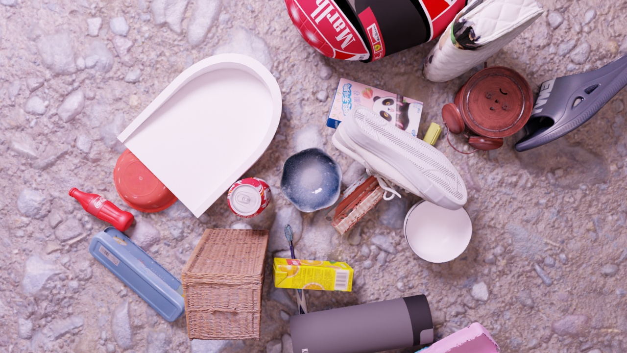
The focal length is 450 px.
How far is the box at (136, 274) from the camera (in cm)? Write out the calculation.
Edges: (96, 234), (184, 311)
Actual size ≈ 21.4 cm
Size in the image = √((184 − 96)² + (311 − 234)²) = 117 px
Depth = focal length × actual size ÷ size in the image = 450 × 21.4 ÷ 117 = 82.3 cm
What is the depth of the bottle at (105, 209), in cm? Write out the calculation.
Edges: (69, 189), (130, 225)
Actual size ≈ 12.7 cm
Size in the image = √((130 − 69)² + (225 − 189)²) = 71 px
Depth = focal length × actual size ÷ size in the image = 450 × 12.7 ÷ 71 = 80.5 cm
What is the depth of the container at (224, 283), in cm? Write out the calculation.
Edges: (224, 228), (224, 339)
Actual size ≈ 18.0 cm
Size in the image = 339 − 228 = 111 px
Depth = focal length × actual size ÷ size in the image = 450 × 18.0 ÷ 111 = 73.0 cm
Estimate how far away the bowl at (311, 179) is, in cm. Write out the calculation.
Edges: (311, 147), (311, 212)
Actual size ≈ 11.3 cm
Size in the image = 212 − 147 = 65 px
Depth = focal length × actual size ÷ size in the image = 450 × 11.3 ÷ 65 = 78.2 cm
